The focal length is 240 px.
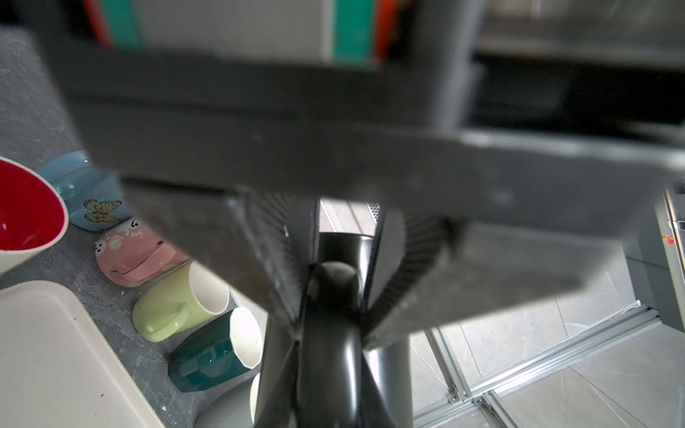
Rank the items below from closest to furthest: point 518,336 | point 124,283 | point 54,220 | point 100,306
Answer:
point 54,220 → point 100,306 → point 124,283 → point 518,336

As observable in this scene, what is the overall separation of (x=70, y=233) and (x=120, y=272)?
7.2 centimetres

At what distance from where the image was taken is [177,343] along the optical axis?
37.3 cm

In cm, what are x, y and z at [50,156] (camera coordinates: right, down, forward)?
(-36.7, -7.2, 31.5)

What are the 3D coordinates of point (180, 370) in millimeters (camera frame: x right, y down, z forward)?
(-203, 199, 327)

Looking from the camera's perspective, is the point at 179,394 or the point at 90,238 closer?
the point at 90,238

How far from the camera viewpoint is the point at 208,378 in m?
0.323

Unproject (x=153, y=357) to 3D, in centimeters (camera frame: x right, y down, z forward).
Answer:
(-24.1, 18.4, 32.9)

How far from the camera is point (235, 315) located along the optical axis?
357 mm

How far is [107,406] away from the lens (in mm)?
258

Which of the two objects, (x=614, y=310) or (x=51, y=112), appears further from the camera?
(x=614, y=310)

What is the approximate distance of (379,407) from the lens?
0.064 m

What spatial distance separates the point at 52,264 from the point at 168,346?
0.175 meters

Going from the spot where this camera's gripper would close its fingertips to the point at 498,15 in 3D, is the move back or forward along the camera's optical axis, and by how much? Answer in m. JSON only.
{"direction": "back", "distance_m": 0.072}

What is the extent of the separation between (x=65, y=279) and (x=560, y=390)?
3.406 ft

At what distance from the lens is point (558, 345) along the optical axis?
66.8 centimetres

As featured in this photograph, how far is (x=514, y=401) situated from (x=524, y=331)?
172 millimetres

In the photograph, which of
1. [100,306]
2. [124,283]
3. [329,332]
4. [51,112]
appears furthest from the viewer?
[51,112]

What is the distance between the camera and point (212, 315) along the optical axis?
32.4 centimetres

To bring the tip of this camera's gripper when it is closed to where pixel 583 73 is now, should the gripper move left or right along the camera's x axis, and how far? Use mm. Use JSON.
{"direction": "right", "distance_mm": 25}

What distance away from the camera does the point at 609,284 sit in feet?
2.215

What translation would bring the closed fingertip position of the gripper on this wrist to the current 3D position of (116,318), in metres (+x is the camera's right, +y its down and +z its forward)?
(-0.272, 0.074, 0.211)

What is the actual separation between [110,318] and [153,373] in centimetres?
8.9

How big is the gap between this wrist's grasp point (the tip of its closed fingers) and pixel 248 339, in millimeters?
331

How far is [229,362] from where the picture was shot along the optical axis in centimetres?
31.7

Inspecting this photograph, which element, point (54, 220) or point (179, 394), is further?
point (179, 394)

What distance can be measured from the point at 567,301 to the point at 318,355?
92.0cm
